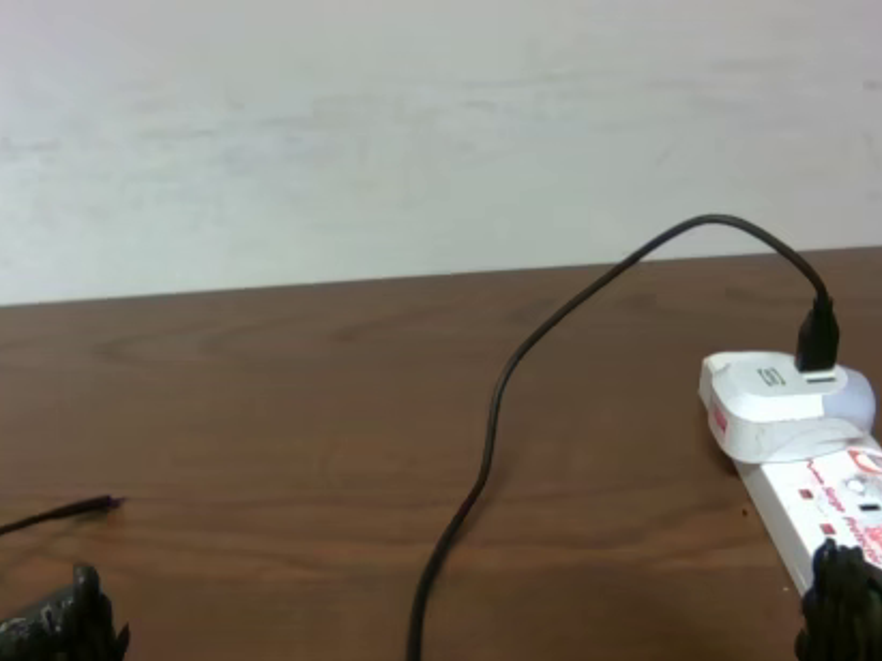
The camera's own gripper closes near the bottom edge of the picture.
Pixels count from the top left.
- Looking at the image, how far left or right of the fingertips is the adapter seen at (777, 395) in cm? Reply in plain English.
- Close to 15.1 cm right.
- Tool tip moves 53 cm along its heading. Still short of the adapter seen at (777, 395) afterwards? (Y/N)
- N
